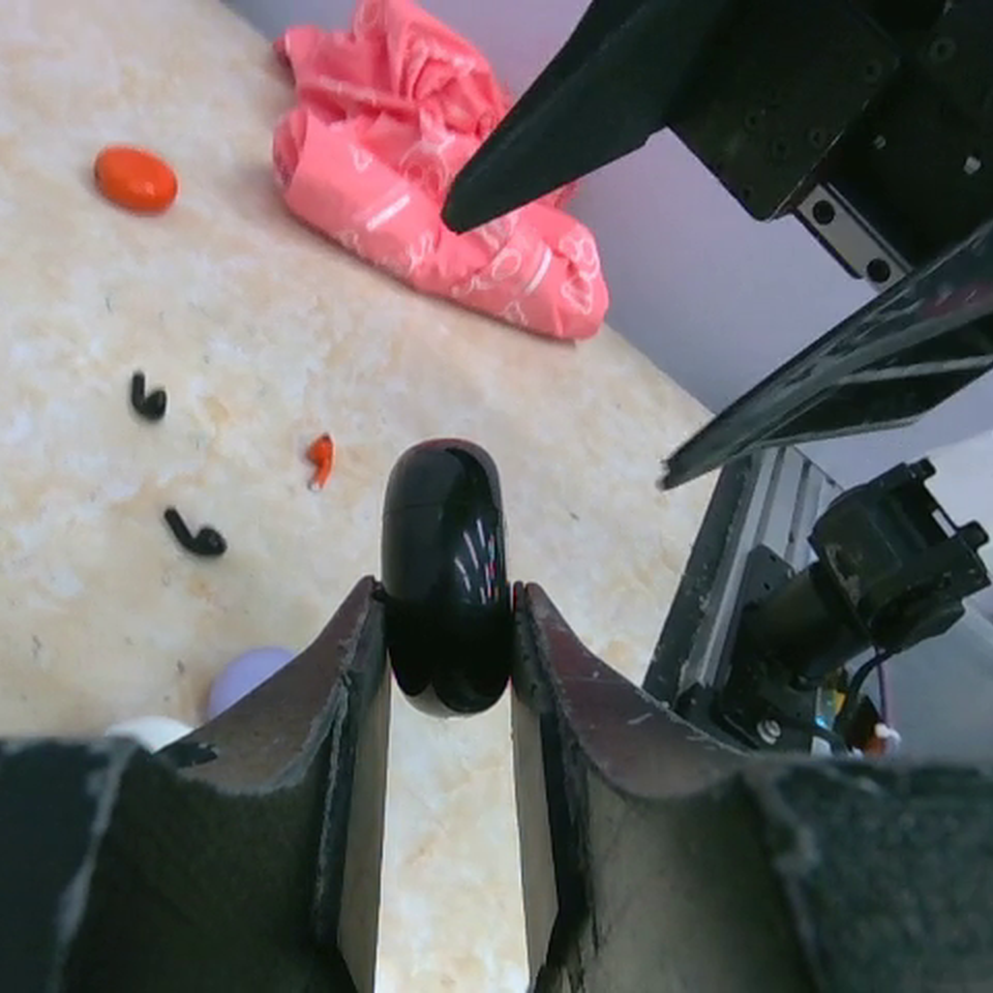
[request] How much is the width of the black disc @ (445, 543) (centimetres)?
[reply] 2 cm
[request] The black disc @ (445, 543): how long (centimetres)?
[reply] Looks like 4 cm.
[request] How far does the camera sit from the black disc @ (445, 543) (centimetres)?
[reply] 12 cm from the camera.
